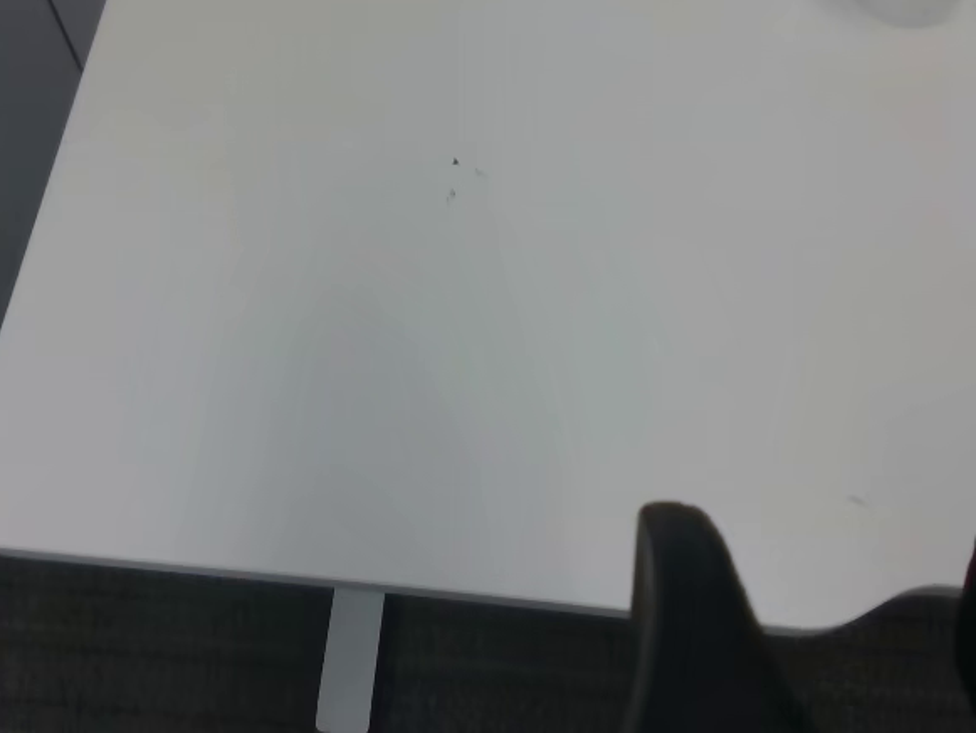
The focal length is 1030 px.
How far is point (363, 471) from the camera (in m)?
0.490
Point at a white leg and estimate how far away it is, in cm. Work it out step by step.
Location: (351, 668)
Opposite edges: (324, 658), (374, 664)
Size in the image = √((374 − 324)² + (664 − 658)²) = 50 px
Physical size ≈ 6.0 cm
Depth = focal length × physical size / size in the image = 1030 × 6.0 / 50 = 123.6 cm
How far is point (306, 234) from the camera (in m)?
0.548
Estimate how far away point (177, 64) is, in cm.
59.8
